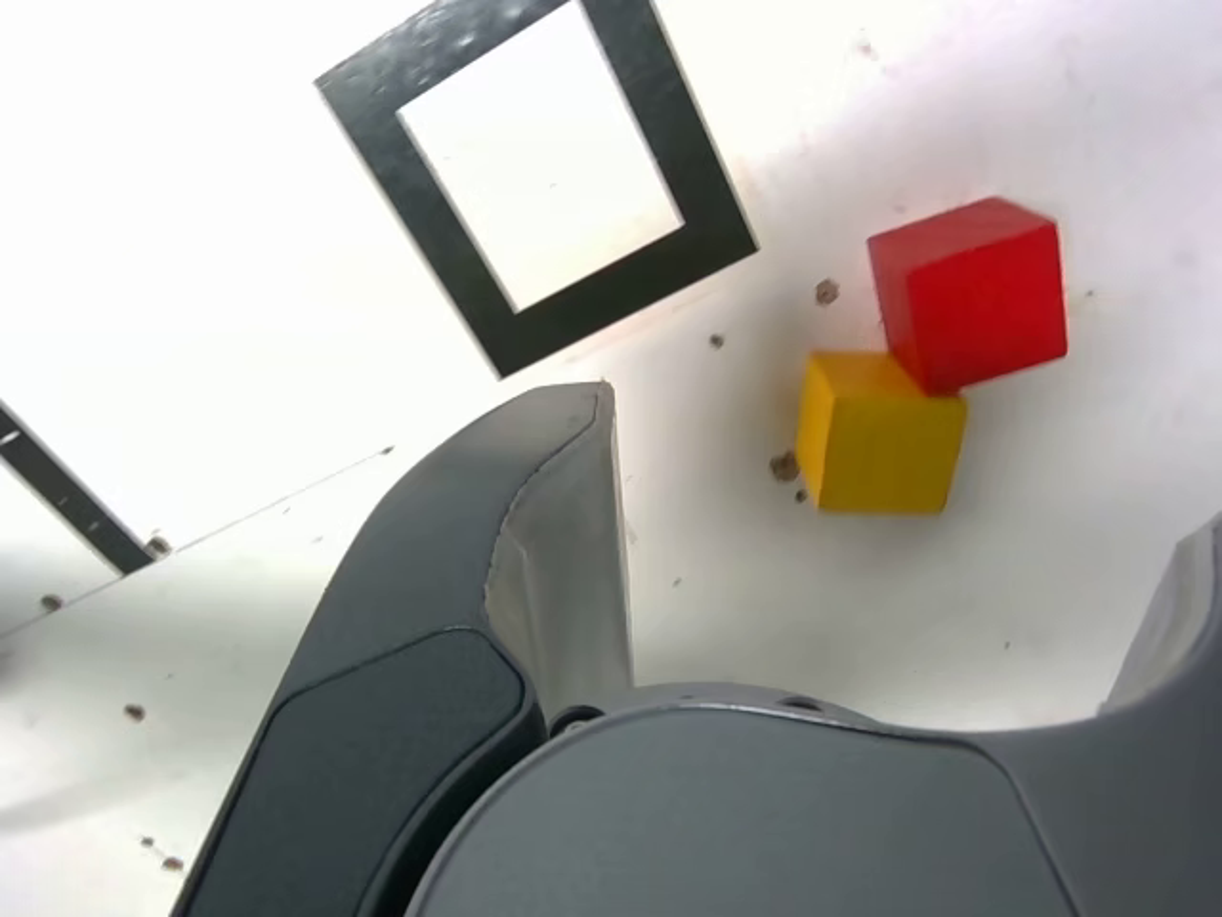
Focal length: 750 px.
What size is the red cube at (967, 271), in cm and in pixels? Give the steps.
True span ≈ 5.1 cm
Edge pixels: (948, 213), (1001, 373)
Span in the image = sqrt((1001 - 948)^2 + (373 - 213)^2) = 169 px
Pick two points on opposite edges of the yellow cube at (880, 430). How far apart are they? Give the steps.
True span ≈ 5.2 cm
Edge pixels: (878, 510), (883, 353)
Span in the image = sqrt((883 - 878)^2 + (510 - 353)^2) = 157 px
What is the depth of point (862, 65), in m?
0.21
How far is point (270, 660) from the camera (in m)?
0.33
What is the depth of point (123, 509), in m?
0.29
